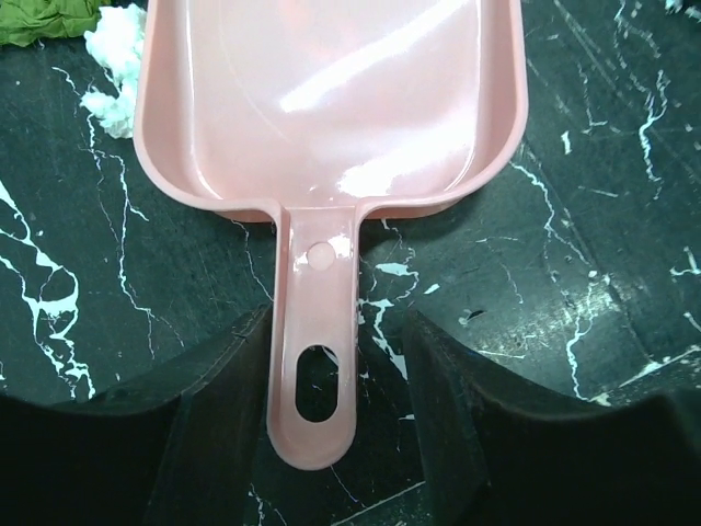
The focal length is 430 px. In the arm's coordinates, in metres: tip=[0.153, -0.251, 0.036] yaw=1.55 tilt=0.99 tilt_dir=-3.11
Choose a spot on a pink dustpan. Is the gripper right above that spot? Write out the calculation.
Pink dustpan: pixel (314, 117)
Going straight down, the gripper lands at: (337, 318)
Gap right in the picture ≈ -0.011 m
Gap up in the picture ≈ 0.080 m
Picture right, in the arm's axes = (cos(yaw), sin(yaw)) = (cos(1.55), sin(1.55)) = (0.021, 1.000)
Picture up, in the arm's axes = (-sin(yaw), cos(yaw)) = (-1.000, 0.021)
Move = gap right × picture right + gap up × picture up = -0.011 × (0.021, 1.000) + 0.080 × (-1.000, 0.021) = (-0.080, -0.009) m
Target = tip + move = (0.153, -0.251) + (-0.080, -0.009) = (0.073, -0.260) m
Length of the move = √((-0.080)² + (-0.009)²) = 0.081 m
Lined up (within 0.02 m)? 0.081 ≥ 0.02, so no
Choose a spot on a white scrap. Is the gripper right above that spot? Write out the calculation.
White scrap: pixel (115, 44)
Going straight down, the gripper lands at: (337, 318)
Gap right in the picture ≈ -0.092 m
Gap up in the picture ≈ 0.110 m
Picture right, in the arm's axes = (cos(yaw), sin(yaw)) = (cos(1.55), sin(1.55)) = (0.021, 1.000)
Picture up, in the arm's axes = (-sin(yaw), cos(yaw)) = (-1.000, 0.021)
Move = gap right × picture right + gap up × picture up = -0.092 × (0.021, 1.000) + 0.110 × (-1.000, 0.021) = (-0.112, -0.090) m
Target = tip + move = (0.153, -0.251) + (-0.112, -0.090) = (0.041, -0.341) m
Length of the move = √((-0.112)² + (-0.090)²) = 0.144 m
Lined up (within 0.02 m)? 0.144 ≥ 0.02, so no
